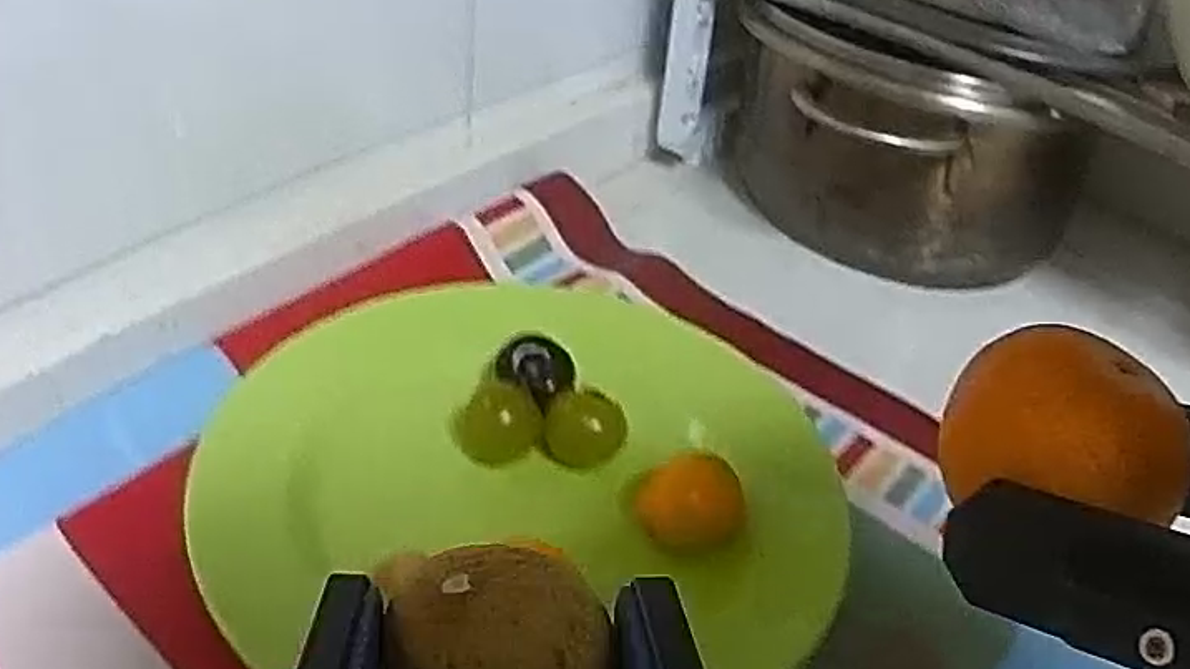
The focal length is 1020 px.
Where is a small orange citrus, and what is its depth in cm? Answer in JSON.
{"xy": [689, 503], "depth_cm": 32.3}
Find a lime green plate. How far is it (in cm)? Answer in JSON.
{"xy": [279, 483], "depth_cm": 34.0}
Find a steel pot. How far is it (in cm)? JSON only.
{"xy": [910, 185], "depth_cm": 44.4}
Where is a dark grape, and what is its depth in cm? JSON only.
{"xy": [531, 367], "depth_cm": 37.0}
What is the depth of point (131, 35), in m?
0.324
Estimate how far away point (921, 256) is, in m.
0.465
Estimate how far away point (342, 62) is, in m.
0.399
